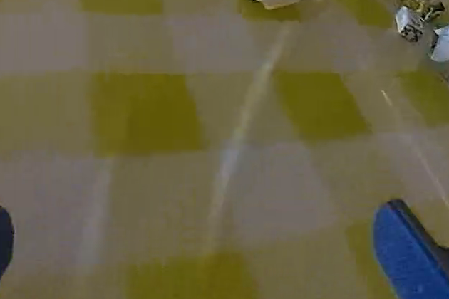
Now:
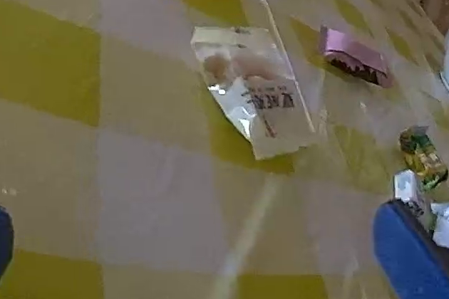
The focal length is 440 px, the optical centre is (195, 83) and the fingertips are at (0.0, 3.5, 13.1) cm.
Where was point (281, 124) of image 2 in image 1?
out of view
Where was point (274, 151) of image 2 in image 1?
[280, 4]
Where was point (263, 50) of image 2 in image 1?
out of view
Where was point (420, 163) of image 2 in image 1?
[415, 2]
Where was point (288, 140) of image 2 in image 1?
out of view
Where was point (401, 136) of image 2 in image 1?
out of view
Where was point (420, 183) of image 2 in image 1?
[418, 16]
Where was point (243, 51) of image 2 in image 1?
out of view
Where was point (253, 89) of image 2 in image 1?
out of view
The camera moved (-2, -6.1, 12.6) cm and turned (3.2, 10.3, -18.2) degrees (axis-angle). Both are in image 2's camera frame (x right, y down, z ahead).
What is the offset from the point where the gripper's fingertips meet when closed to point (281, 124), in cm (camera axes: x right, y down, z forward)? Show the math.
Match in image 1: out of view, so can't triangulate
Depth ≈ 22.5 cm
Right of the camera = (x − centre x) × depth / focal length = (281 − 195) × 22.5 / 440 = 4.4 cm
Down from the camera = (y − centre y) × depth / focal length = (124 − 83) × 22.5 / 440 = 2.1 cm
From the fingertips = (right, down, depth) − fingertips = (4.4, 2.1, 22.5) − (0.0, 3.5, 13.1) = (4.4, -1.4, 9.4) cm
Would closing now pinch that exact spot? no
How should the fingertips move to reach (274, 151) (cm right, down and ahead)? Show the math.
Match in image 1: (280, 4)
Lens distortion: small
With the camera's turn undone = (280, 4) rotated by (-3.2, -10.3, 18.2) degrees = (217, 48)
Disparity in y = 48 − 151 = -103 px
Pixels from centre = 48 − 83 = -35 px
Depth = (focal length × move down − pixels from centre × move ahead) / disparity = (440 × (-6.1) − (-35) × 12.6) / (-103) = (-2684 − (-441)) / (-103) = -2243 / (-103) = 21.8 cm
Right of the camera = (x − centre x) × depth / focal length = (274 − 195) × 21.8 / 440 = 3.9 cm
Down from the camera = (y − centre y) × depth / focal length = (151 − 83) × 21.8 / 440 = 3.4 cm
From the fingertips = (right, down, depth) − fingertips = (3.9, 3.4, 21.8) − (0.0, 3.5, 13.1) = (3.9, -0.1, 8.7) cm
Would closing now pinch that exact spot? no
